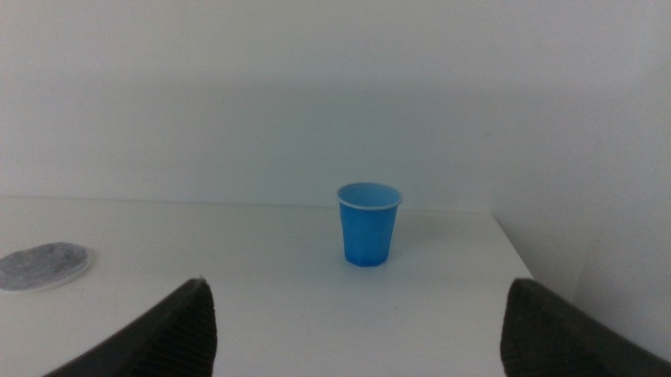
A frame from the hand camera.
Before I pick it up, is the cup wider than 80 mm?
=> No
How long would the cup be if I held it up to a ruler? (in mm) Just the number.
=> 94
